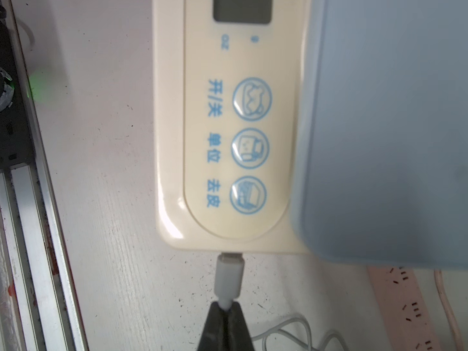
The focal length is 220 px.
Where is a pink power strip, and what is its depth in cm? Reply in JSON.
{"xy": [408, 309], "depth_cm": 26.7}
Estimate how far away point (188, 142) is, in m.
0.076
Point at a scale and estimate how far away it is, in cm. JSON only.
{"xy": [233, 130], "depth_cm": 7.5}
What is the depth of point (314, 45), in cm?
6.5
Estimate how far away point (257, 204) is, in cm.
7.5
